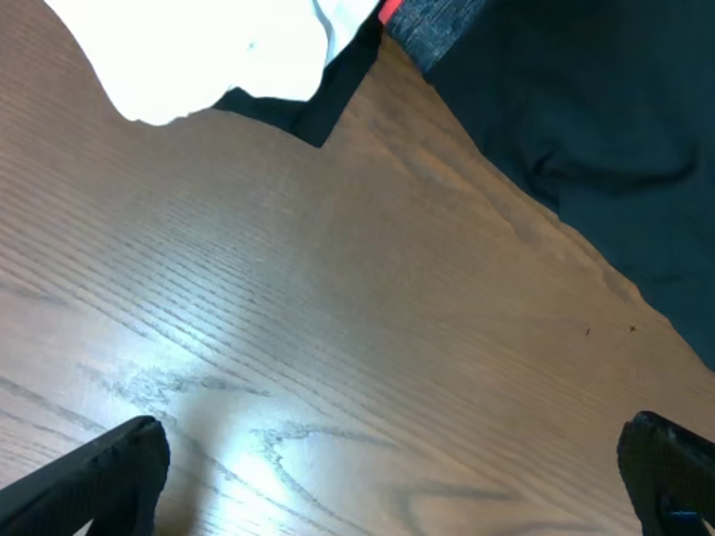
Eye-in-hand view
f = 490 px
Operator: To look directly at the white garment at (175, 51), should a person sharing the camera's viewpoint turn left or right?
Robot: left
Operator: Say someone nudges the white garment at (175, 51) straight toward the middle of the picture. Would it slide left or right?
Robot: right
